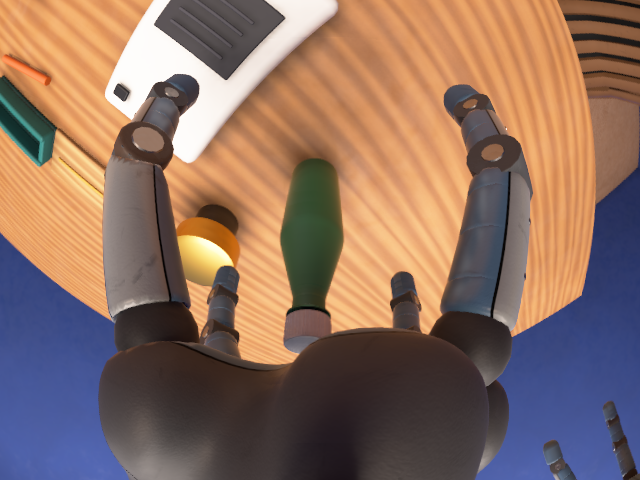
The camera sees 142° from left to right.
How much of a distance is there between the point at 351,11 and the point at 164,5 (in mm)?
152

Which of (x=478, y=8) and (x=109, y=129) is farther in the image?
(x=109, y=129)

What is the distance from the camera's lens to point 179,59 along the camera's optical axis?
15.2 cm

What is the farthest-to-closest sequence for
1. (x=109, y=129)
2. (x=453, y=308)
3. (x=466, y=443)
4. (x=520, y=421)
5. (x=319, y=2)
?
(x=520, y=421)
(x=109, y=129)
(x=319, y=2)
(x=453, y=308)
(x=466, y=443)

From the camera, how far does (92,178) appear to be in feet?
0.790

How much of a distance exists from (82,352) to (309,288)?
4.673 feet

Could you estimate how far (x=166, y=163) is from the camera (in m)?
0.073

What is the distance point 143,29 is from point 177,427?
0.257 meters

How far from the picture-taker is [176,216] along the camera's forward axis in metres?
0.297

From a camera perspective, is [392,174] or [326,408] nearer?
[326,408]

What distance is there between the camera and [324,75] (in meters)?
0.192

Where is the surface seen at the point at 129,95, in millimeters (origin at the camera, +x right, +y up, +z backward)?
(-174, 132, -165)

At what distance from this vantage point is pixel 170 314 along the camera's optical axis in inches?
2.03

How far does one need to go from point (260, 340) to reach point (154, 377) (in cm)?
53.4

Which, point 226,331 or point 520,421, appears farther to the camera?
point 520,421

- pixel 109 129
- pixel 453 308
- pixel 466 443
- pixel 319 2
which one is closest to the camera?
pixel 466 443

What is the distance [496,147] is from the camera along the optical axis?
6.9cm

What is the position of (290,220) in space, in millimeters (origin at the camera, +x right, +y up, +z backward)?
(-21, 14, -179)

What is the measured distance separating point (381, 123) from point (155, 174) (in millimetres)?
209

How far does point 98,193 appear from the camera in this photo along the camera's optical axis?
254mm

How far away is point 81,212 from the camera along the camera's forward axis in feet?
0.941

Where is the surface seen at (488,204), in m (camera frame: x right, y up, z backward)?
(0.048, 0.010, -0.062)

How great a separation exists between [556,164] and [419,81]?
0.227m
